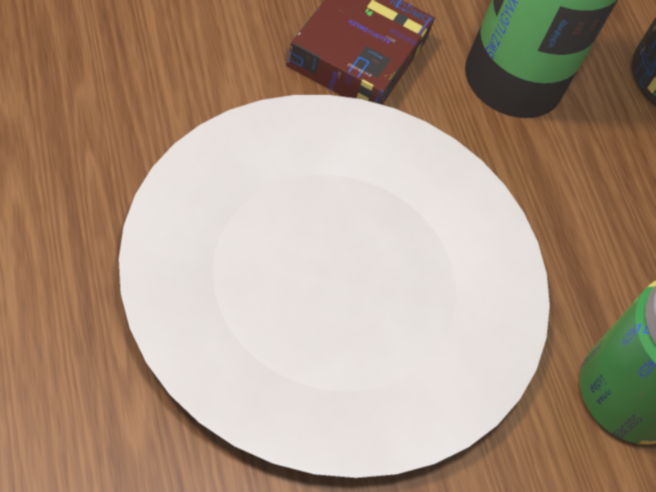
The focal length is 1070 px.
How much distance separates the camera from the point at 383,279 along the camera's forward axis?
67.8 cm

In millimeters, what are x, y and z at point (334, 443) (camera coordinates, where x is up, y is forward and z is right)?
(-112, 606, 3)

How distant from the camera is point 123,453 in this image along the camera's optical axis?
0.596 meters

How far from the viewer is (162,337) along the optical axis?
620mm

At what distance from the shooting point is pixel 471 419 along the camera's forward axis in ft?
2.054

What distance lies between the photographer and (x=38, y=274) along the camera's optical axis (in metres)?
0.643

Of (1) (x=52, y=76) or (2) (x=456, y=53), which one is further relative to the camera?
(2) (x=456, y=53)

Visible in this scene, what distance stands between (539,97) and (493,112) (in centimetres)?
3.5

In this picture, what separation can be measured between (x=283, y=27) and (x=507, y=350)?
29.1 cm

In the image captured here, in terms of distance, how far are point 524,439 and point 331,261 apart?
0.528 feet

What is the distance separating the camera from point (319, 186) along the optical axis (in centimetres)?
70.6

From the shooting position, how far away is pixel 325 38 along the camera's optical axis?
74.4 cm

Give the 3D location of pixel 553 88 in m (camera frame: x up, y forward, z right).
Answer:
(0.110, 0.748, 0.158)

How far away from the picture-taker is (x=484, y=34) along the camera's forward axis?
74.5cm

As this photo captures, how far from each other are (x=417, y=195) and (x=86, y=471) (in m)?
0.278

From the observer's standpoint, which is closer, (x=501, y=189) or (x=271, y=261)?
(x=271, y=261)

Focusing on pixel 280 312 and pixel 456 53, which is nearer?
pixel 280 312

